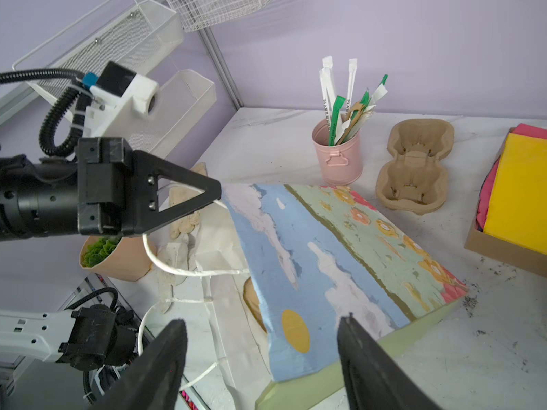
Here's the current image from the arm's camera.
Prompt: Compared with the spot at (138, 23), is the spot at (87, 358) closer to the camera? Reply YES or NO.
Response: YES

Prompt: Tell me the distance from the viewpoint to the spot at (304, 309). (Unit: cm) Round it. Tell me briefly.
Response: Somewhere near 19 centimetres.

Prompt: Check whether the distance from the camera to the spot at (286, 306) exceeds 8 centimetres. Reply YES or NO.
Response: YES

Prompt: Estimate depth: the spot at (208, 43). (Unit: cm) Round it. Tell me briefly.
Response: About 75 centimetres.

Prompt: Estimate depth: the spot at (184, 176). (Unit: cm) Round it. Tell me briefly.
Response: 21 centimetres, roughly.

